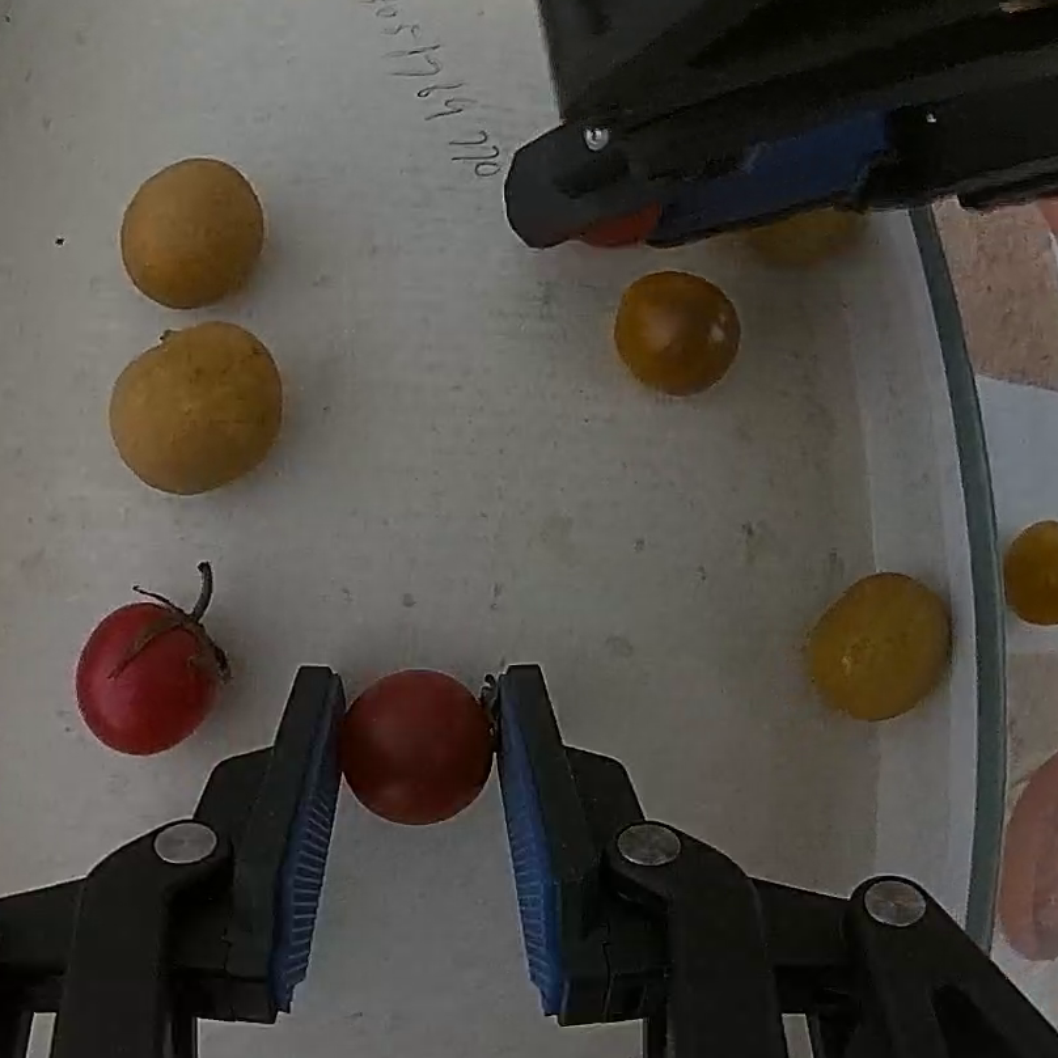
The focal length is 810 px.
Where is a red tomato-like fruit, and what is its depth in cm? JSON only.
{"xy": [415, 736], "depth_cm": 11.0}
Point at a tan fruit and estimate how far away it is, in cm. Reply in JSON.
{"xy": [198, 406], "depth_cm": 11.7}
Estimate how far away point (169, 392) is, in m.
0.116
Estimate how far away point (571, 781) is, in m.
0.089
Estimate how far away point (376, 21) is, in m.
0.165
